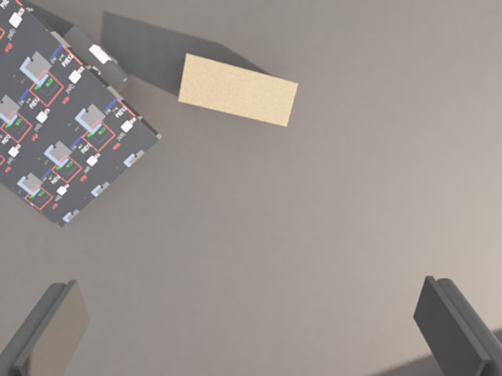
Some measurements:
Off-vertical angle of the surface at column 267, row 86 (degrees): 90°
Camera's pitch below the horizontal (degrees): 70°
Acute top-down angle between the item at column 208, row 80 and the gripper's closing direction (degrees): 14°
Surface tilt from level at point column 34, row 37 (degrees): 20°
